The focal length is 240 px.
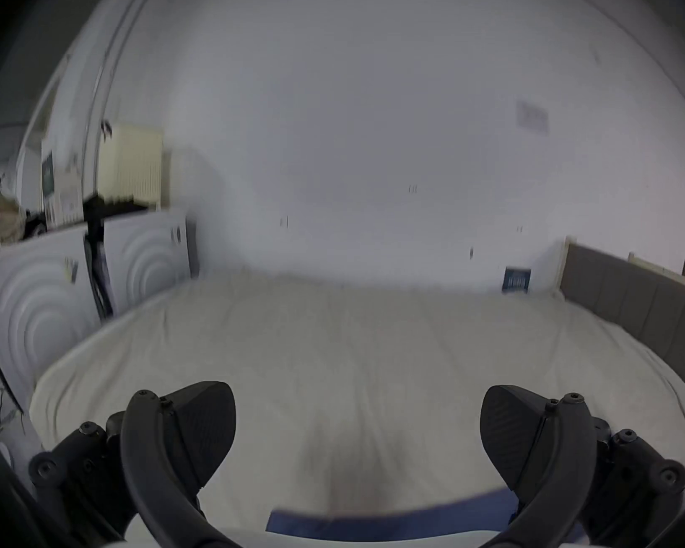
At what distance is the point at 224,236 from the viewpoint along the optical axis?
51.50 inches

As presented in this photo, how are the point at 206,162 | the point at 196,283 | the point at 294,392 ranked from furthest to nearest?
the point at 206,162 → the point at 196,283 → the point at 294,392

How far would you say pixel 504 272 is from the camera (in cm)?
110.3

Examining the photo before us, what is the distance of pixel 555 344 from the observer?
0.540 m

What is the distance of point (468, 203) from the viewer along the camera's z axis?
3.424ft

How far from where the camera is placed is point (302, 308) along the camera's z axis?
32.76 inches

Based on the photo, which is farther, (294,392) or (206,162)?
(206,162)

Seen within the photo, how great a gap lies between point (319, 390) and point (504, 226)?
1.172 m

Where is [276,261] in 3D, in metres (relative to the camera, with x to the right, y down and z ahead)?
(-0.363, -0.068, 1.290)

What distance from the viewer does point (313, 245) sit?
1232mm

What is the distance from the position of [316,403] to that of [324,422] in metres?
0.048

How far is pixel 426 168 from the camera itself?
1033 mm

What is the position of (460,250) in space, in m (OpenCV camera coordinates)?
(0.602, -0.117, 1.115)

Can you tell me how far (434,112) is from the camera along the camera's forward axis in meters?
0.940

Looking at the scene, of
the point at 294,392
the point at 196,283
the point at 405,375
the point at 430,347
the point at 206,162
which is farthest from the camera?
the point at 206,162

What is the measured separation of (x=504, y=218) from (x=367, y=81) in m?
1.000

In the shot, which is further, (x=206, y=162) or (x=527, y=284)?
(x=206, y=162)

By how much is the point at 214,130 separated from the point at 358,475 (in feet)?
5.388

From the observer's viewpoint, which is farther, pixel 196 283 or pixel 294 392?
pixel 196 283

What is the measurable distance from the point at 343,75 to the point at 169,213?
115.3 centimetres

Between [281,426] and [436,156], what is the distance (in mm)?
1198

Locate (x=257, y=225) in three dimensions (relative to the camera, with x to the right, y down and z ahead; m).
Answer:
(-0.471, -0.263, 1.255)

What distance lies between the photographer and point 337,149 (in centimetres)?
107.6
